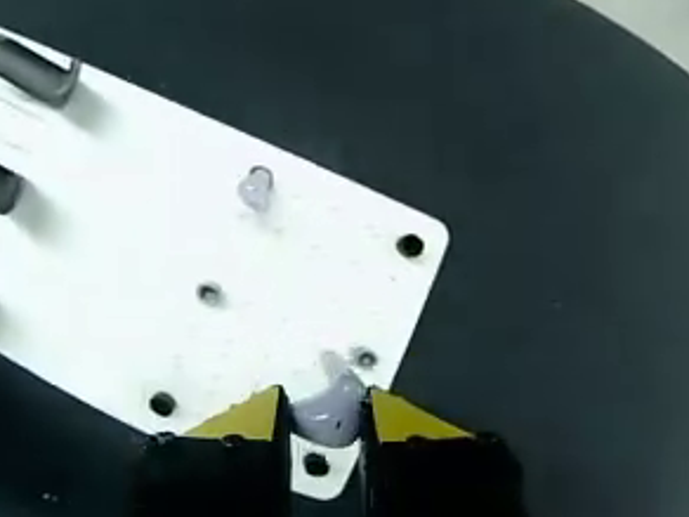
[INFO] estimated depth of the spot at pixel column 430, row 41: 269 millimeters.
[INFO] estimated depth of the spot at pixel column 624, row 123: 294 millimeters.
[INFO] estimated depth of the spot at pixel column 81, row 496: 222 millimeters.
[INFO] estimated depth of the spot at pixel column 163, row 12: 242 millimeters.
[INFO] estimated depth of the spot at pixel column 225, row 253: 236 millimeters.
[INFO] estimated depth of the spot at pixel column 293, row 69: 254 millimeters.
